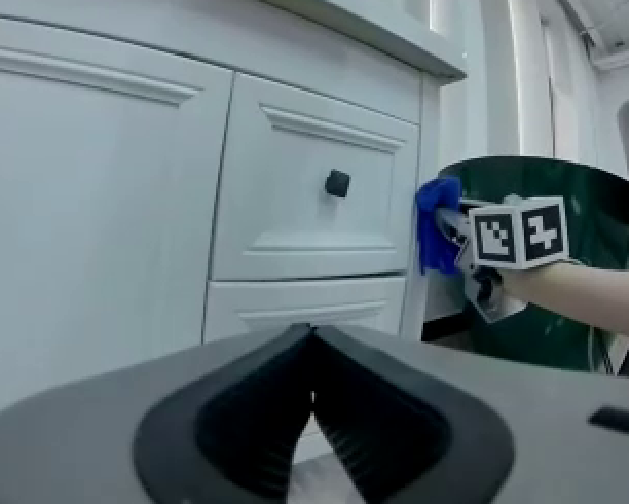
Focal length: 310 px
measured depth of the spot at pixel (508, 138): 1.83 meters
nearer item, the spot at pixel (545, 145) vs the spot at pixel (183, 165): the spot at pixel (183, 165)
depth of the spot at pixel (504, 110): 1.77 meters
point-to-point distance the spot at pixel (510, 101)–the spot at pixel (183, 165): 2.36 meters
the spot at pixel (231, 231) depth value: 0.32 meters
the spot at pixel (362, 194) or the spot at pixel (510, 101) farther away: the spot at pixel (510, 101)
